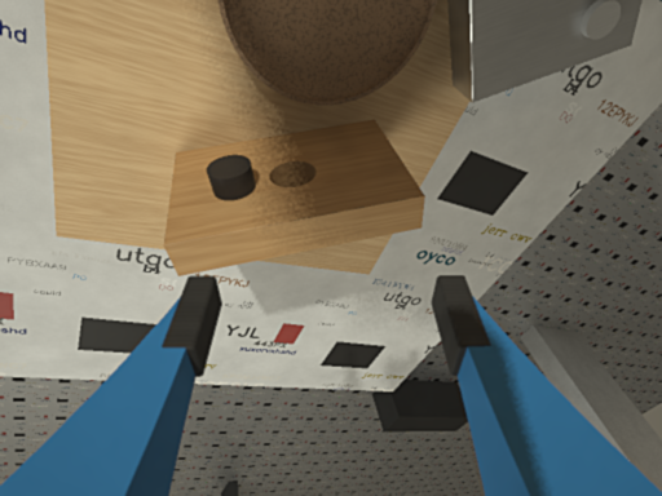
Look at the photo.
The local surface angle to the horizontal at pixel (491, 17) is 0 degrees.
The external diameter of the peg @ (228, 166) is 3.0 centimeters.
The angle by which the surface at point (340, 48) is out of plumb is 90 degrees.
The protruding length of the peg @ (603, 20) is 0.6 centimeters.
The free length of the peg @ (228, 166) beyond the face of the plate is 1.7 centimeters.
